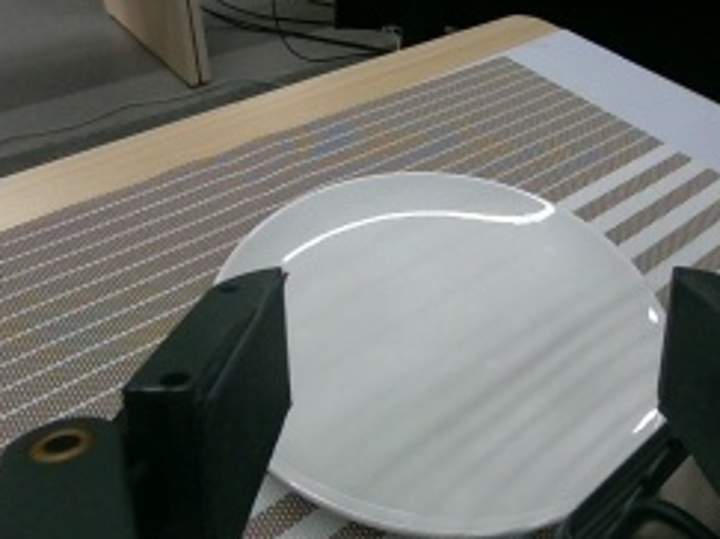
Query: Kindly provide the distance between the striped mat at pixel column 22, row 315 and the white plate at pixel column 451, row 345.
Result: 0.192 m
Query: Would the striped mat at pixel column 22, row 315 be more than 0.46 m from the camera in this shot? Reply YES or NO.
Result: NO
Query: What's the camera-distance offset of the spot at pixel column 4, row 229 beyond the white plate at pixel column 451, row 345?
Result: 0.060 m
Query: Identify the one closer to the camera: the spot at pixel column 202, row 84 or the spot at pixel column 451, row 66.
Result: the spot at pixel column 451, row 66
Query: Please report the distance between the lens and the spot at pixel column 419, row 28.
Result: 1.565 m
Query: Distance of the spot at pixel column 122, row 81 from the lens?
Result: 1.789 m
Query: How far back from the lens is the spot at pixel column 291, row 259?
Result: 0.317 m
